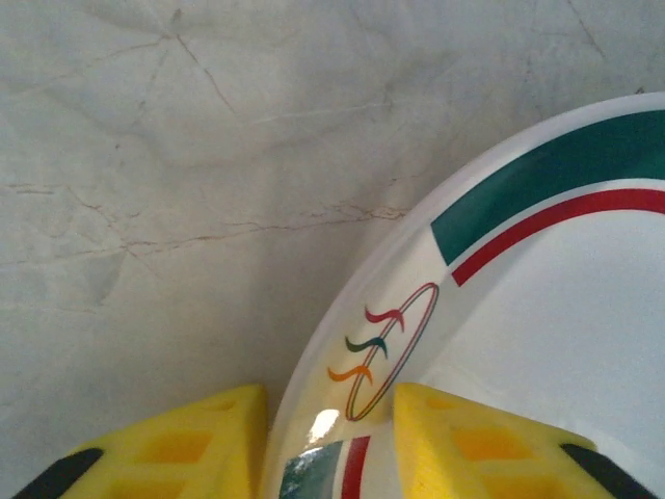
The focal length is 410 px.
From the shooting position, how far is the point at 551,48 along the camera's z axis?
9.4cm

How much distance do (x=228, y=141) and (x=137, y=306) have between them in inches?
1.47

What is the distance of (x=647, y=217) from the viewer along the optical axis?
0.10 metres

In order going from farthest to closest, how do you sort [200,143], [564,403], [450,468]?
[564,403] > [200,143] > [450,468]

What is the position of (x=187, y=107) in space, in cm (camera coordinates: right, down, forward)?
(-2.6, -2.7, 7.7)

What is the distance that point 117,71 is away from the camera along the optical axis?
2.85 inches

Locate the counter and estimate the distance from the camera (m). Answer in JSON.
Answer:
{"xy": [156, 156], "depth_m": 0.077}

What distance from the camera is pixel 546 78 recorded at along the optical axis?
0.312ft

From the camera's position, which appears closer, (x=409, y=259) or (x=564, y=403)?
(x=409, y=259)

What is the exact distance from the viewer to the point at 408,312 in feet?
0.27

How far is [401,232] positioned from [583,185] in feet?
0.14

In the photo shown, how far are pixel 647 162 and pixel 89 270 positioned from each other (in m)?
0.12

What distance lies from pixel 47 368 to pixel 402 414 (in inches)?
2.76

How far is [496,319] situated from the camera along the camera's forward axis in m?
0.10

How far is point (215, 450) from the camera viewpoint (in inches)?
2.49

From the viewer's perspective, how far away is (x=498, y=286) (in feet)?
0.31

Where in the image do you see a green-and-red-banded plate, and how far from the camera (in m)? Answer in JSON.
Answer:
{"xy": [540, 312], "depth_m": 0.100}

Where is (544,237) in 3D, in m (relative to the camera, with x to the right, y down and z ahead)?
(0.050, -0.003, 0.092)

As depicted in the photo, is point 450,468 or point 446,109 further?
point 446,109
